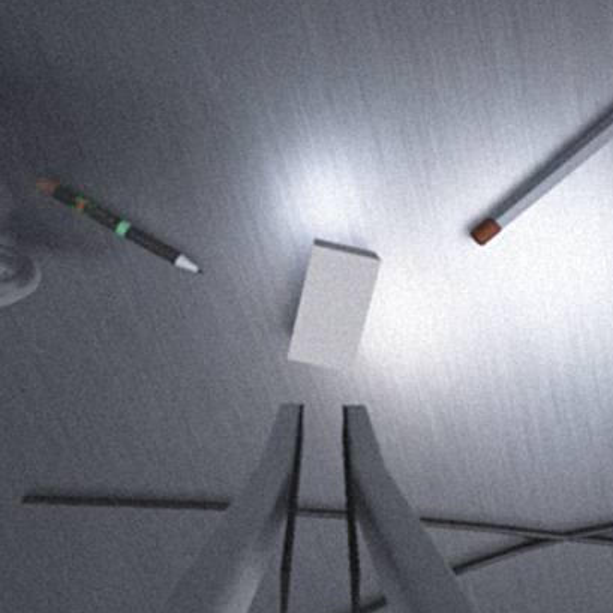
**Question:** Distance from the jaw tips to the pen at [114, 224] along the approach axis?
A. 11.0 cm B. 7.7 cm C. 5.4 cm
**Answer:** A.

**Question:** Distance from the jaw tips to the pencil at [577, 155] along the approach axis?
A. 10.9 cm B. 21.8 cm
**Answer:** A.

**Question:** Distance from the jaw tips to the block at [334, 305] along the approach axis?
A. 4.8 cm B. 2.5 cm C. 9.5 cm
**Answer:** C.

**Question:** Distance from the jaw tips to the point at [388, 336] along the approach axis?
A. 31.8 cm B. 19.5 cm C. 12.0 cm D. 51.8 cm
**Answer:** C.

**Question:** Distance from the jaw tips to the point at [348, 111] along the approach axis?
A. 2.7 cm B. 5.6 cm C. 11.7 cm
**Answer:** C.

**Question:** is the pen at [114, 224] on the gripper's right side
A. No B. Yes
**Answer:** A.

